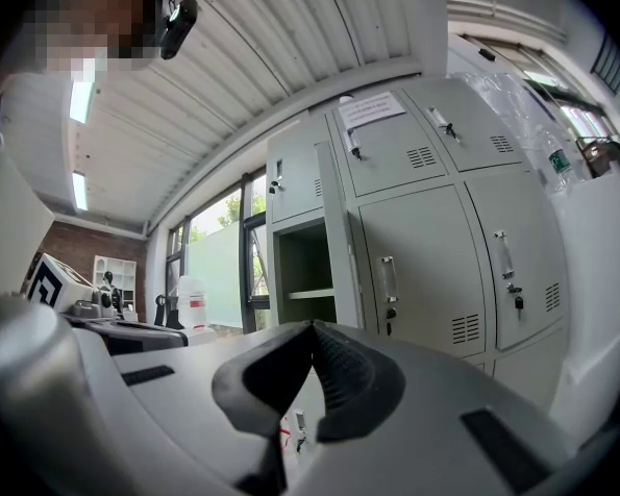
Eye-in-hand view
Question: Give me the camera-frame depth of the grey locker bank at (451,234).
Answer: 28.4cm

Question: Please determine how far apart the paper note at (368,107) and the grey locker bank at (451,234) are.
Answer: 51.2cm

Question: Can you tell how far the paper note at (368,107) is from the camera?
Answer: 42.7cm

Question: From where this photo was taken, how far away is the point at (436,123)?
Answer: 31.6cm

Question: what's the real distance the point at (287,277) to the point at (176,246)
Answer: 335.0cm

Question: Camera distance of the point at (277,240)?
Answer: 53.3cm

